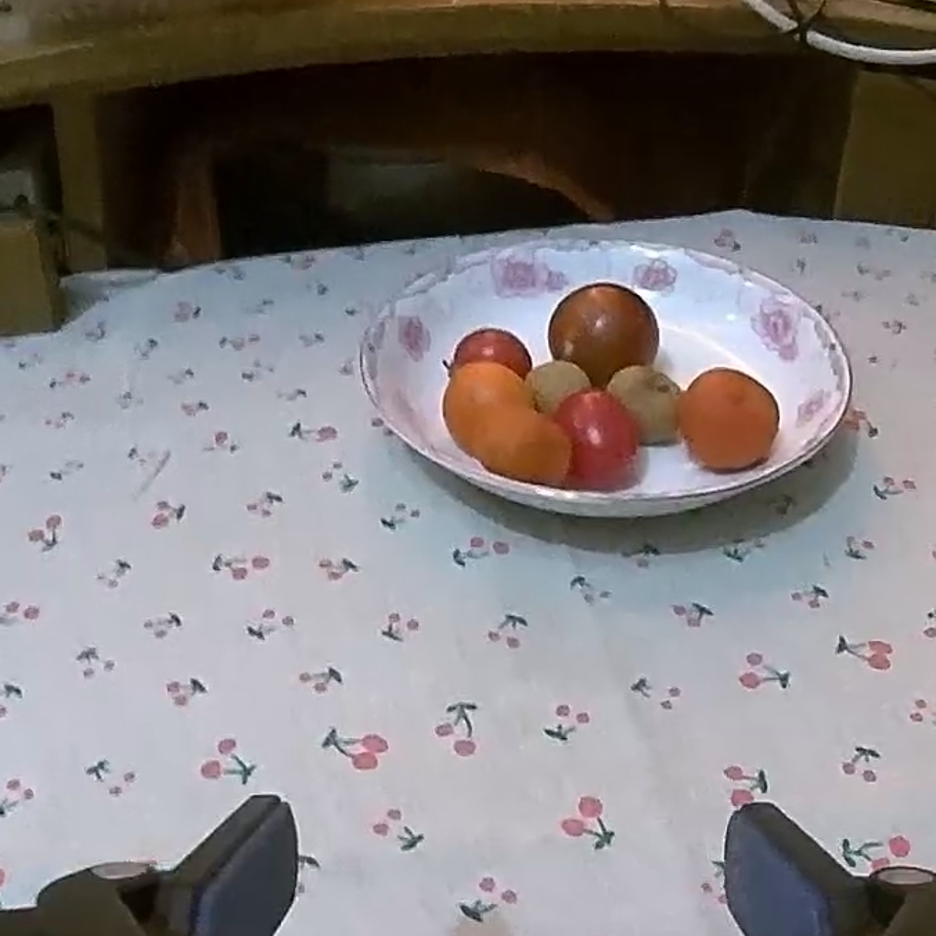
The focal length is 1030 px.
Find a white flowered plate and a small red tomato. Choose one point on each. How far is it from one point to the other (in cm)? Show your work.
White flowered plate: at (723, 316), depth ~ 41.6 cm
Small red tomato: at (591, 416), depth ~ 34.1 cm
Gap across the image ~ 8.3 cm
Depth gap = 41.6 - 34.1 = 7.5 cm
Straight-line distance = sqrt(gap across the image**2 + depth gap**2) = sqrt(8.3**2 + 7.5**2) = 11.2 cm
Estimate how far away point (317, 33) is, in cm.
41.2
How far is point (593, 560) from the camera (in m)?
0.335
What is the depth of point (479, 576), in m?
0.328
